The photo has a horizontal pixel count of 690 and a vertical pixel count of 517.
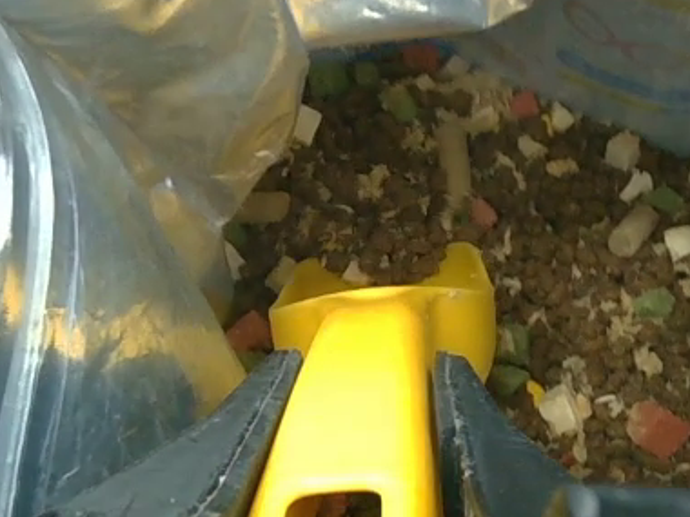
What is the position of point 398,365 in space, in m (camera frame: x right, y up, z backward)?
(0.009, -0.017, -0.121)

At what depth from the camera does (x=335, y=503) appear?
0.085 meters

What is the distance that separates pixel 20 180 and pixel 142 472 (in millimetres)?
52

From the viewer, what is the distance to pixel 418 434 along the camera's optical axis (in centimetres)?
9.8

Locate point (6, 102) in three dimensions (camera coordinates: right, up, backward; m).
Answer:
(-0.050, 0.023, -0.118)

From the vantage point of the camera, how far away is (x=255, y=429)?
0.341ft

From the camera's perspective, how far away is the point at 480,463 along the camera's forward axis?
0.088 metres

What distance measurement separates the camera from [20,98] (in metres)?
0.118

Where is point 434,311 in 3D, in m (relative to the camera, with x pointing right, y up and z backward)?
(0.021, -0.012, -0.175)

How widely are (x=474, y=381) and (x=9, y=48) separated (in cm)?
8.6

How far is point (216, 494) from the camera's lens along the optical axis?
8.3 cm

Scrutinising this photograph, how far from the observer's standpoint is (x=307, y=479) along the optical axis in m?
0.086

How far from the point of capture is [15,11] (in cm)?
11.9

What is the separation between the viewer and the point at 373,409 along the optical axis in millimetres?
105
